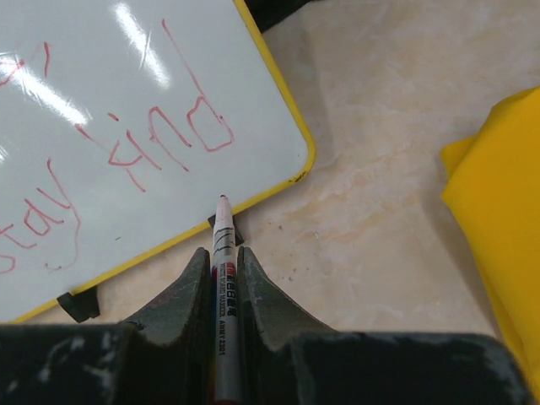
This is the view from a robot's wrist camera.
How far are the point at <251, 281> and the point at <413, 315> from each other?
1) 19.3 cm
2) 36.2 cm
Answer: 1)
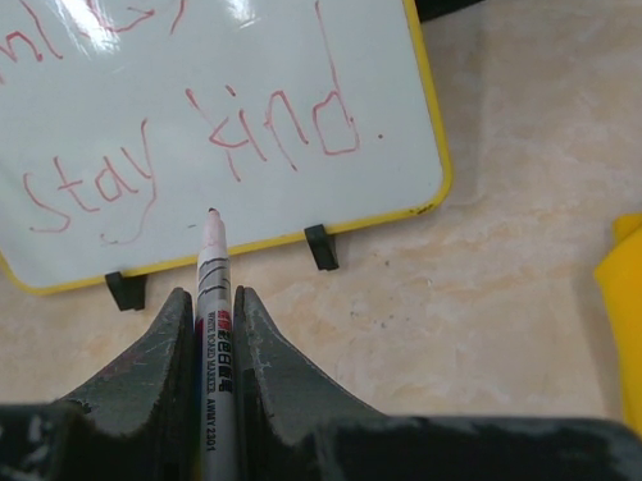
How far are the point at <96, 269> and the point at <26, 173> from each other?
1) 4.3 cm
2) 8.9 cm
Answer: 2)
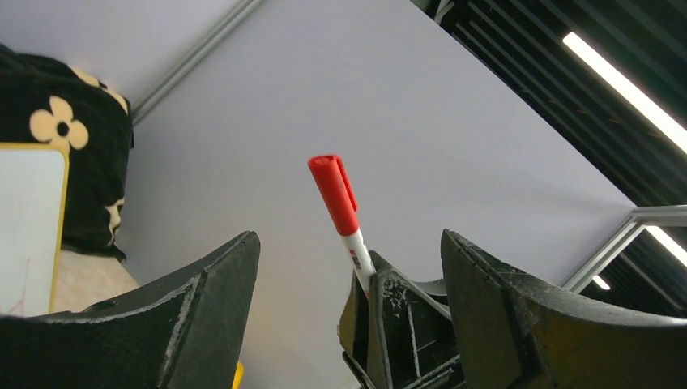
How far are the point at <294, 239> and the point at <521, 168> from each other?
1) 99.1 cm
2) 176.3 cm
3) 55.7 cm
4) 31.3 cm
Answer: 3)
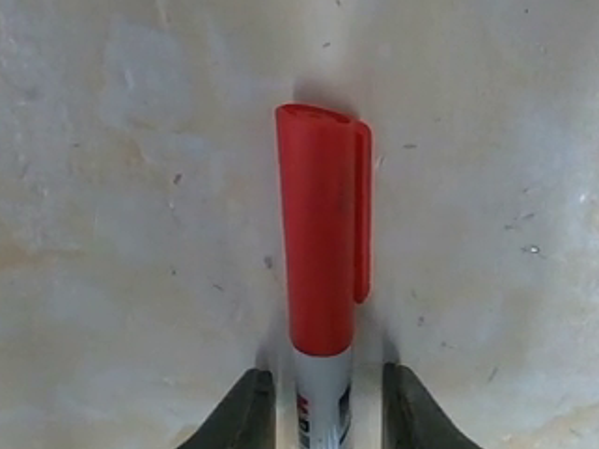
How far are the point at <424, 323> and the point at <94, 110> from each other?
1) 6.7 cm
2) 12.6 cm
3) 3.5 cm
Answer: 1)
